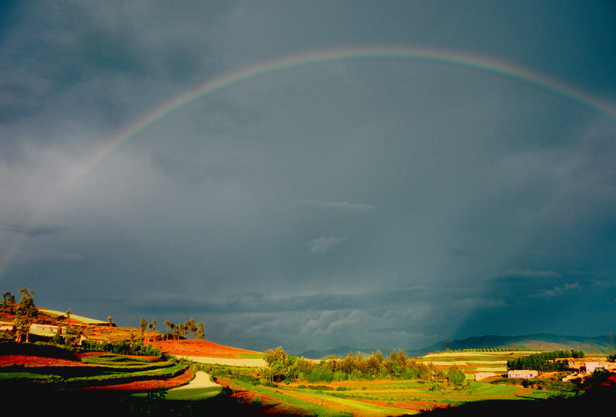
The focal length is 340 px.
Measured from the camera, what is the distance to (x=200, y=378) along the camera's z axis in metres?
61.6

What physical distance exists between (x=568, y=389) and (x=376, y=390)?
130ft

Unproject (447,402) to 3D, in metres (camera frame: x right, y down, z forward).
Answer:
(24.39, 33.76, 59.06)

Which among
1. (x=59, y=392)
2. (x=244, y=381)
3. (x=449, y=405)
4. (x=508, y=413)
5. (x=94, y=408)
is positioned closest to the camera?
(x=94, y=408)

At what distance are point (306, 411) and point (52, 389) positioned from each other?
1114 inches

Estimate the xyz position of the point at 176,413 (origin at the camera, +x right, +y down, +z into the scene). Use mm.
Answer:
(-8042, 12533, 20688)

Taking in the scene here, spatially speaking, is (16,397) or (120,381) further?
(120,381)

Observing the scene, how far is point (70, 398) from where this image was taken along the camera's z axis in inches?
1109

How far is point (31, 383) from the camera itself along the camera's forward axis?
30.9 m

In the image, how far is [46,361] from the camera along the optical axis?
4225 centimetres

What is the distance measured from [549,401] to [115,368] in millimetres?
63872

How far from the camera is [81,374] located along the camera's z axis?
4041 cm

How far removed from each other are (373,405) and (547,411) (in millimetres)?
32136

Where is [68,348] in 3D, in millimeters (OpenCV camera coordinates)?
(-42349, 24719, 60000)

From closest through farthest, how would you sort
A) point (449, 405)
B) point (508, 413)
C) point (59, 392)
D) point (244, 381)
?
point (59, 392) < point (508, 413) < point (449, 405) < point (244, 381)

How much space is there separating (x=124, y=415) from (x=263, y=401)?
102 ft

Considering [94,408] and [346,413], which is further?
[346,413]

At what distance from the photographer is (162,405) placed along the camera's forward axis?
24188 millimetres

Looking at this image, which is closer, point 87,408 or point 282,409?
point 87,408

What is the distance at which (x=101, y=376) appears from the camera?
41062mm

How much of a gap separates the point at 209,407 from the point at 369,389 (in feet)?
174

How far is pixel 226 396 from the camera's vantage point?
1791 inches

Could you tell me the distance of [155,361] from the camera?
73125 mm
